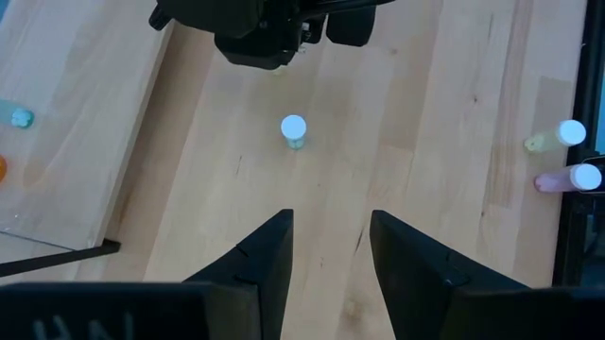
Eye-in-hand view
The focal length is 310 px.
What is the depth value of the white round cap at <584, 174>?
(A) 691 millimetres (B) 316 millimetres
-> (B) 316 millimetres
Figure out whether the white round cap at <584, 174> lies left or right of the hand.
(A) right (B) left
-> (A) right
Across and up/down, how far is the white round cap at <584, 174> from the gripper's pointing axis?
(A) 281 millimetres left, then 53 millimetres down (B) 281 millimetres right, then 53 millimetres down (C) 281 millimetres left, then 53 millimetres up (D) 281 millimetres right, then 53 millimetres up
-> (B) 281 millimetres right, then 53 millimetres down
